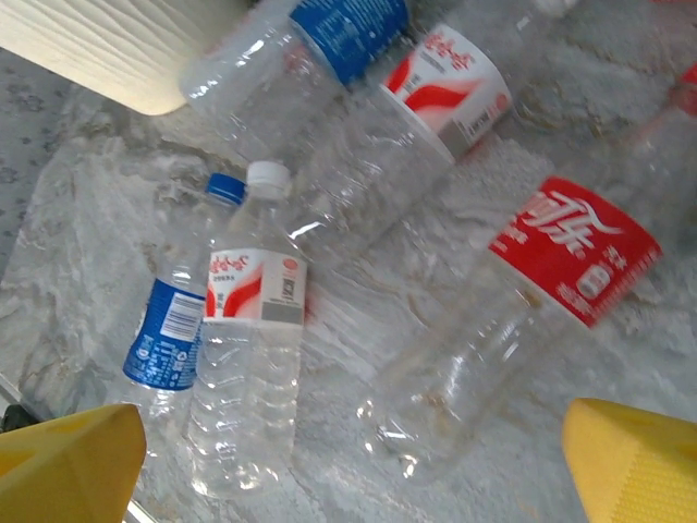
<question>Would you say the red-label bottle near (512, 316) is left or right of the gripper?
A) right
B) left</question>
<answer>A</answer>
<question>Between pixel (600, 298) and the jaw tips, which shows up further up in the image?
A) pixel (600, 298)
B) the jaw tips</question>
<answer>A</answer>
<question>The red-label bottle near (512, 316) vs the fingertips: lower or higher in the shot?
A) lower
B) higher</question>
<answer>B</answer>
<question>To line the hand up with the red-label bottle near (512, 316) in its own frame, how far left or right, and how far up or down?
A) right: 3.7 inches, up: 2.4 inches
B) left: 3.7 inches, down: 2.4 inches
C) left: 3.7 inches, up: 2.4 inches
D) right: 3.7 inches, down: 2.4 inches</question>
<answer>D</answer>
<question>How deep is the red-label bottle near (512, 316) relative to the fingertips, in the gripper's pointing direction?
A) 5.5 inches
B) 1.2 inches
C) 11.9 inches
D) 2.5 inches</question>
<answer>A</answer>
